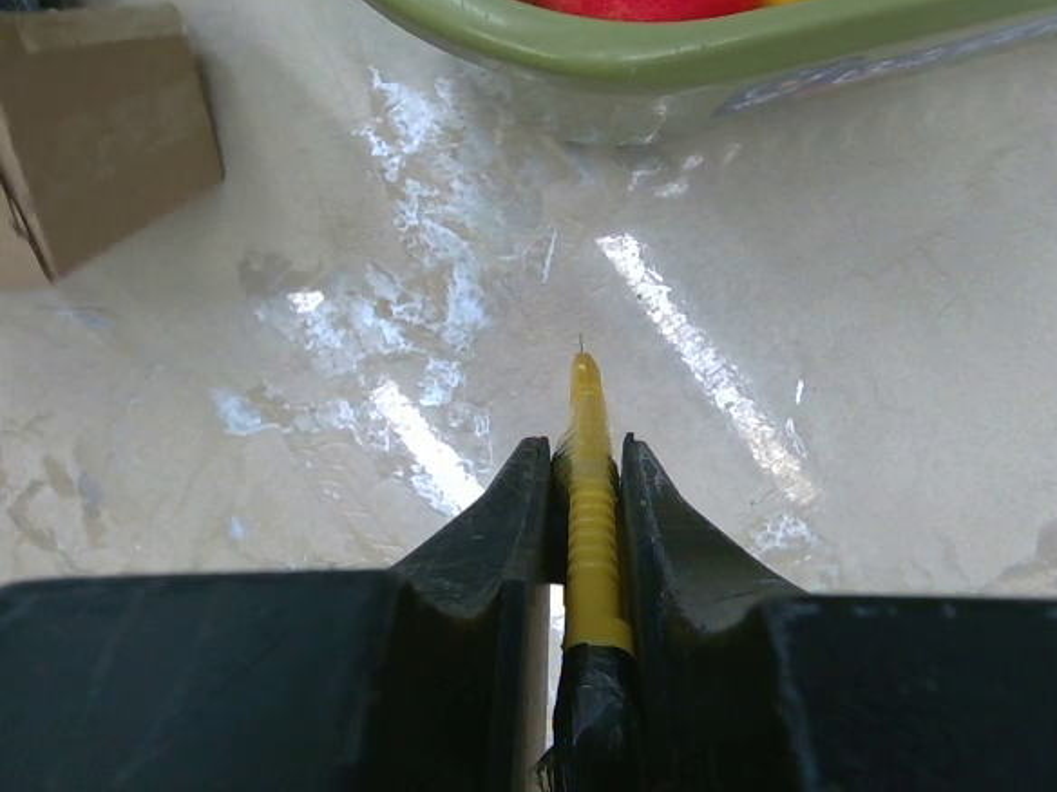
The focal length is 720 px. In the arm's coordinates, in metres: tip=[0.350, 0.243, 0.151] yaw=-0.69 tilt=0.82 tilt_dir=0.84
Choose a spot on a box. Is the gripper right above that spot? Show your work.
Box: pixel (105, 131)
Where the gripper would land: (576, 395)
Error right in the image ≈ -0.141 m
Error up in the image ≈ 0.086 m
Image right, in the arm's axes = (cos(yaw), sin(yaw)) = (cos(-0.69), sin(-0.69)) = (0.771, -0.637)
Image up, in the arm's axes = (-sin(yaw), cos(yaw)) = (0.637, 0.771)
Move = error right * image right + error up * image up = -0.141 * (0.771, -0.637) + 0.086 * (0.637, 0.771) = (-0.054, 0.156) m
Target = tip + move = (0.350, 0.243) + (-0.054, 0.156) = (0.296, 0.399) m
Length of the move = sqrt((-0.054)^2 + 0.156^2) = 0.165 m
Lined up (within 0.02 m)? 0.165 >= 0.02, so no
